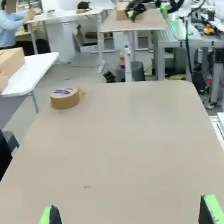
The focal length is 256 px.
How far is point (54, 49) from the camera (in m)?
4.115
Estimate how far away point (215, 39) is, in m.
2.154
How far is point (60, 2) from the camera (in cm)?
368.9
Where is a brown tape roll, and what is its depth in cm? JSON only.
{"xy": [65, 97], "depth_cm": 90.3}
